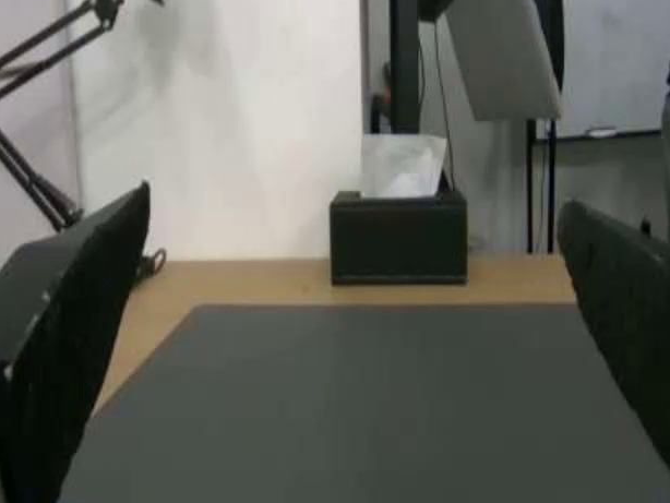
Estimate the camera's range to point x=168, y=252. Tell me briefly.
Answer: Point x=168, y=252 sits about 98.4 centimetres away.
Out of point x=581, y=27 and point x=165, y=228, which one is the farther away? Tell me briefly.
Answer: Point x=581, y=27.
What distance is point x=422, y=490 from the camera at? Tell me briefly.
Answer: 37.4 centimetres, roughly.
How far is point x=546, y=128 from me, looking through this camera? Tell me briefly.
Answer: About 279.2 centimetres.
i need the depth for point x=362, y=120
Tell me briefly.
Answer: I'd estimate 92.9 centimetres.
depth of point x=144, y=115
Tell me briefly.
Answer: Approximately 95.2 centimetres.
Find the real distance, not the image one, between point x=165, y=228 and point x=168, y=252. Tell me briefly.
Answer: They're about 3.5 centimetres apart.
